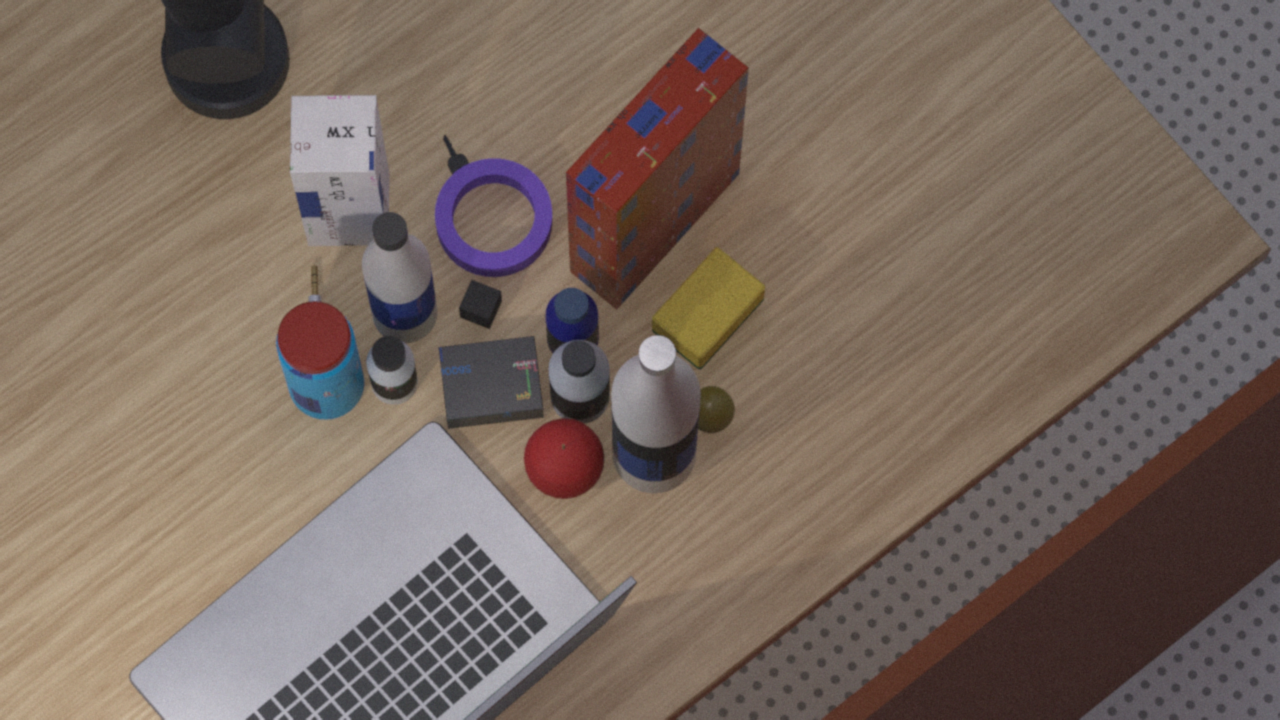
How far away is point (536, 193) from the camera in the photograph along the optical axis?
3338mm

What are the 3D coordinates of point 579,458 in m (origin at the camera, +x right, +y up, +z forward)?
(-0.054, -0.087, 3.222)

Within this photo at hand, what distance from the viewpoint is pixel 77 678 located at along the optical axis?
3.226 metres

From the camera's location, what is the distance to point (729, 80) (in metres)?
3.113

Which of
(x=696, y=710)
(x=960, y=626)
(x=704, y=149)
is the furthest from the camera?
(x=696, y=710)

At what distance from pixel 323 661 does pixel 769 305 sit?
20.54 inches

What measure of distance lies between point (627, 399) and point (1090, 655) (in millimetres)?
571

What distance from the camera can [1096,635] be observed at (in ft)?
10.719

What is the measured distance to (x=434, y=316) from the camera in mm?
3308

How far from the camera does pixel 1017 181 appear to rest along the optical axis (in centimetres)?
337.0

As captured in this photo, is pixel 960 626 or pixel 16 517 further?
pixel 16 517

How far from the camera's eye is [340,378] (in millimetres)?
3195

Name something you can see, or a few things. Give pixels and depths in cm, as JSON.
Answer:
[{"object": "bottle", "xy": [655, 418], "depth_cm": 308.4}]

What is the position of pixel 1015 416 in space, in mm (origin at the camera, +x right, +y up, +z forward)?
(341, -51, 3302)

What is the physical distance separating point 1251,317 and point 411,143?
1.075 meters

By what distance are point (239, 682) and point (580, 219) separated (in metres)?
0.508

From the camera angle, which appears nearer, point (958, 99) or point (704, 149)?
point (704, 149)

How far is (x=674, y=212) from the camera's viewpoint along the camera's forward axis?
3.256 meters
